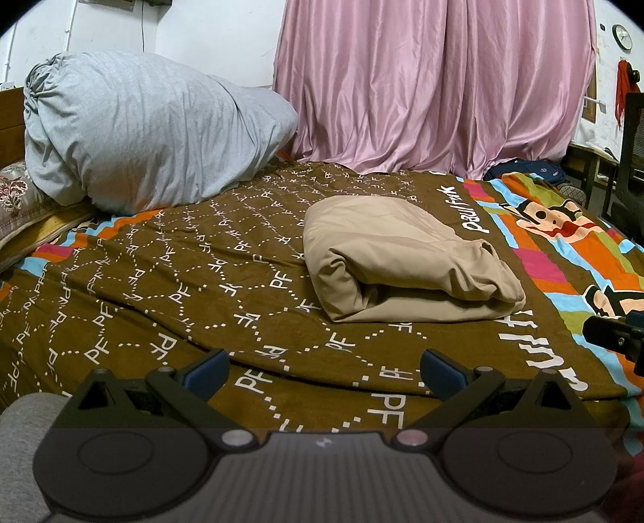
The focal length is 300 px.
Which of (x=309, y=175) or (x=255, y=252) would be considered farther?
(x=309, y=175)

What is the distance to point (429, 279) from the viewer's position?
1.003ft

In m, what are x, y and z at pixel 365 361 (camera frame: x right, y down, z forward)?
(0.037, 0.073, 0.263)

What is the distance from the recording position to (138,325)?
287 mm

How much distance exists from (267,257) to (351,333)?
0.679ft

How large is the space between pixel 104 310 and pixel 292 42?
1463mm

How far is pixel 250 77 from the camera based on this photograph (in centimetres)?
127.1

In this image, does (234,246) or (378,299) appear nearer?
(378,299)

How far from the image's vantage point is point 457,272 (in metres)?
0.304

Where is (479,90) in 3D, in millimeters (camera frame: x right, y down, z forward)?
(775, -956, 1135)

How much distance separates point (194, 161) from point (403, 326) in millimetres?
692

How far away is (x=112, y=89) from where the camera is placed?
468 millimetres

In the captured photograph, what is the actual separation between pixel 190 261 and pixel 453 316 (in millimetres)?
385

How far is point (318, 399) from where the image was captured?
0.704 ft

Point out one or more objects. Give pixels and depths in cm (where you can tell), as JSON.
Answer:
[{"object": "floral pillow", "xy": [16, 201]}, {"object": "big grey rolled duvet", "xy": [145, 128], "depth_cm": 55.3}, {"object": "brown patterned bedspread", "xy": [193, 281], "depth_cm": 38.1}, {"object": "beige garment", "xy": [407, 257], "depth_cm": 30.2}]

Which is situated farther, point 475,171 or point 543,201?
point 475,171

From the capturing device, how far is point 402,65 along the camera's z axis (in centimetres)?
101.5

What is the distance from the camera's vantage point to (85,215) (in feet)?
2.043
